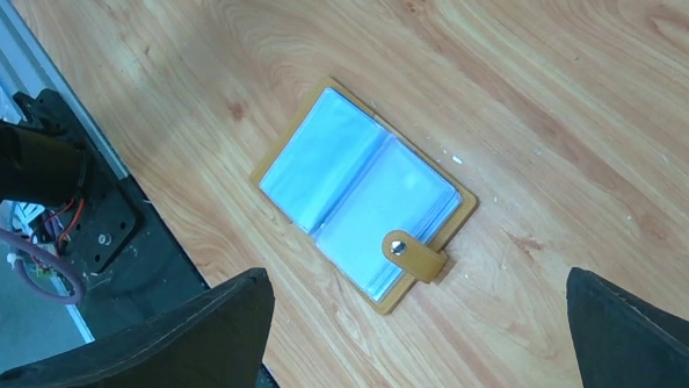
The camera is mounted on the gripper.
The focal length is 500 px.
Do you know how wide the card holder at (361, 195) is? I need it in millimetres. 99 mm
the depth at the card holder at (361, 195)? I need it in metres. 0.351 m
